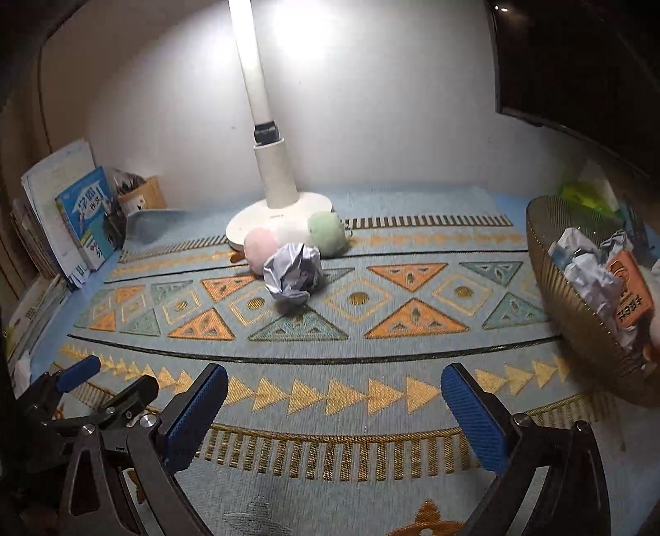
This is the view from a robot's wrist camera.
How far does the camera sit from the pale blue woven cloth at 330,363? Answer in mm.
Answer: 182
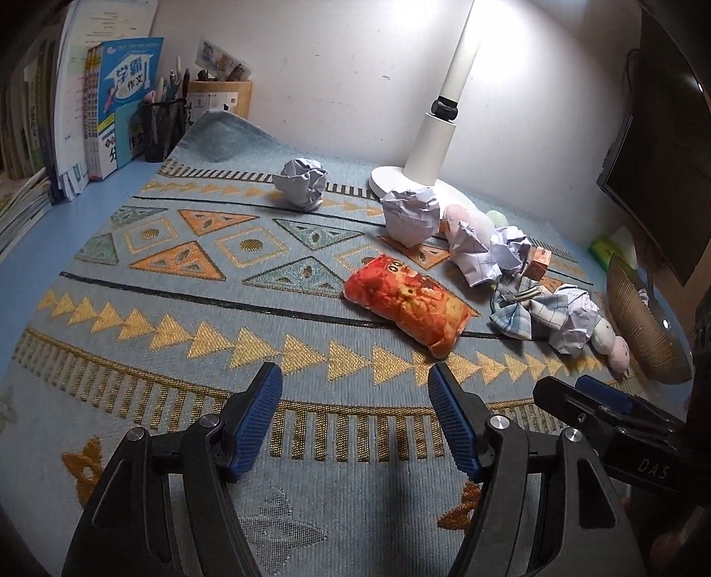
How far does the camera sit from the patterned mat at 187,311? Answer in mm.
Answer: 147
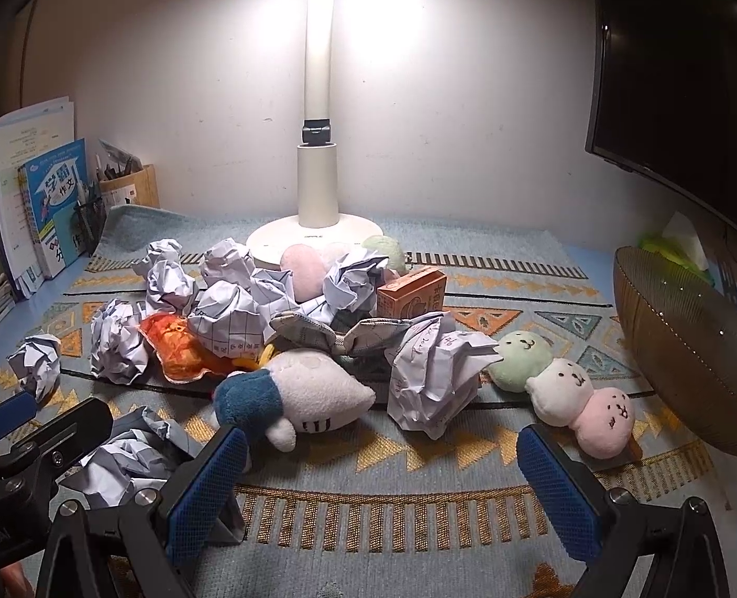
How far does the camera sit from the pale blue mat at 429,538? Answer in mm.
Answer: 115
